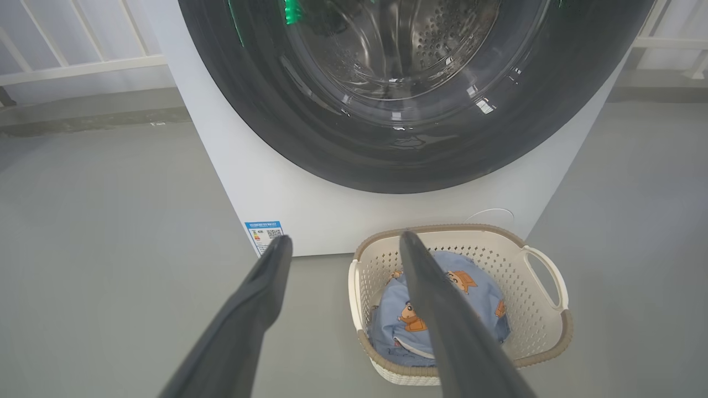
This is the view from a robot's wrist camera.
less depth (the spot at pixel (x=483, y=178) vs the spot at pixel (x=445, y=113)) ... spot at pixel (x=445, y=113)
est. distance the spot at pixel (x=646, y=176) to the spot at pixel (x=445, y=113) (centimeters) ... 76.9
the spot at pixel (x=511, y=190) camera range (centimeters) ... 46.4
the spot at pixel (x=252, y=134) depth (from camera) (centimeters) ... 37.2
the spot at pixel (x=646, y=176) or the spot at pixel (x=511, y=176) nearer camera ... spot at pixel (x=511, y=176)
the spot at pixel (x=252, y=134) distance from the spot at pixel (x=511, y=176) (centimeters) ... 40.2
